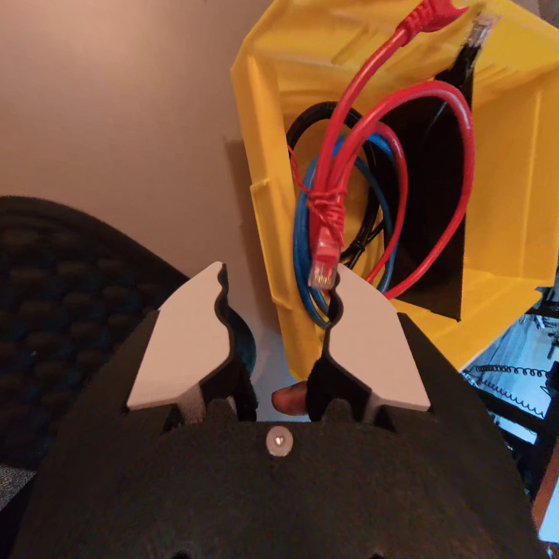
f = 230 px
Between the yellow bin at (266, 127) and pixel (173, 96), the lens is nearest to the yellow bin at (266, 127).
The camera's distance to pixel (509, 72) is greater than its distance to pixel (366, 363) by 12.4cm.
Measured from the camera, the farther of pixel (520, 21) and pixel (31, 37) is pixel (520, 21).
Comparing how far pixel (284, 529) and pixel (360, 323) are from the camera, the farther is pixel (360, 323).
